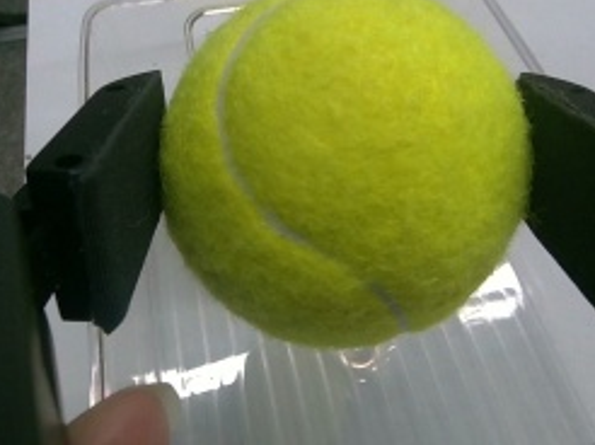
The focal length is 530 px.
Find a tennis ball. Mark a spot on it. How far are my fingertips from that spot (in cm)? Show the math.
Where the fingertips would meet: pixel (327, 131), depth: about 10.8 cm
Tennis ball: pixel (344, 155), depth: about 8.3 cm
Ahead = object depth - fingertip depth = 8.3 - 10.8 = -2.5 cm
Right of the fingertips: about 0.2 cm
Down from the fingertips: about 0.5 cm
Straight-line distance = sqrt(ahead^2 + right^2 + down^2) = sqrt((-2.5)^2 + 0.2^2 + 0.5^2) = 2.6 cm
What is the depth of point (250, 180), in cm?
8.7
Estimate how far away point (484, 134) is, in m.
0.090
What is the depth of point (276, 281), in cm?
8.8
